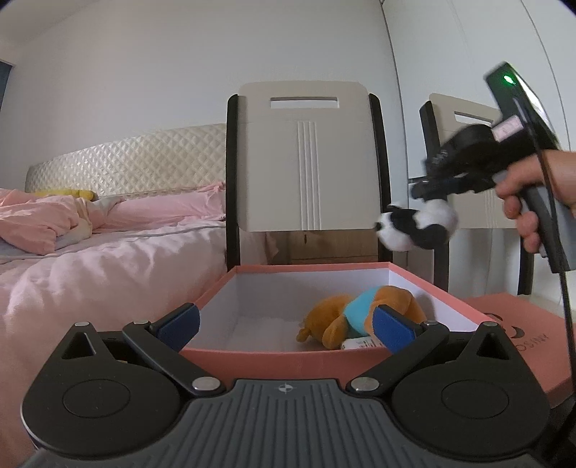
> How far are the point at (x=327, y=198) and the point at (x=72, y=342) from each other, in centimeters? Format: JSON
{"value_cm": 51.0}
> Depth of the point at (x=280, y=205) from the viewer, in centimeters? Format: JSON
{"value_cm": 53.9}
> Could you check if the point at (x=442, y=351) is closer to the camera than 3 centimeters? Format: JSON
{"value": false}
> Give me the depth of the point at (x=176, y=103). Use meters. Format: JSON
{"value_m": 1.334}
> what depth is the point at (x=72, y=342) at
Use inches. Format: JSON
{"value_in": 2.7}
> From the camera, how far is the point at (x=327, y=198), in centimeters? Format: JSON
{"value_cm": 53.7}
